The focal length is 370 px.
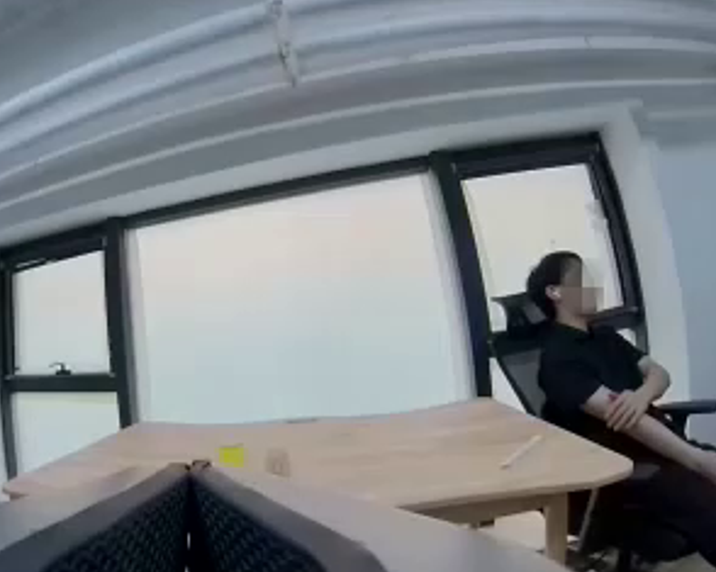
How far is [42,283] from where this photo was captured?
153.7 cm

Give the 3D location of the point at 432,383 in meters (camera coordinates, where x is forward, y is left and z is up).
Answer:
(1.709, -0.338, -0.423)

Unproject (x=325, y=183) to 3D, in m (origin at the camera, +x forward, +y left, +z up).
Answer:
(1.717, 0.136, 0.475)

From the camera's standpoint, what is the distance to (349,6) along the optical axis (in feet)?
3.245

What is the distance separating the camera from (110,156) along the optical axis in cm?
134.3

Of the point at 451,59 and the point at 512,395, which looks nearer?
the point at 451,59

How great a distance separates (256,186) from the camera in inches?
65.77

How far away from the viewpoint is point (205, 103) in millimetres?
1230

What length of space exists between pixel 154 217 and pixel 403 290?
1257 mm

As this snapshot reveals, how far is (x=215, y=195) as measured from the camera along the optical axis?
5.422 ft

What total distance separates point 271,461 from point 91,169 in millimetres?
1492

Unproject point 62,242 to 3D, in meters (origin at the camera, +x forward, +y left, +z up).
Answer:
(1.540, 1.574, 0.246)

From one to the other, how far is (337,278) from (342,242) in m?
0.171

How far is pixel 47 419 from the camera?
4.754 feet

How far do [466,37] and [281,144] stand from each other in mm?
807

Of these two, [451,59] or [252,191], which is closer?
[451,59]

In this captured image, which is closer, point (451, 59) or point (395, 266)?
point (451, 59)

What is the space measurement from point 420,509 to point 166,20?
207.3 cm

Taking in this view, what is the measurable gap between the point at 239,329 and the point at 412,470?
111.4 cm

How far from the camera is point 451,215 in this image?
1706 mm

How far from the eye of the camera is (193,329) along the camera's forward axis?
1633mm
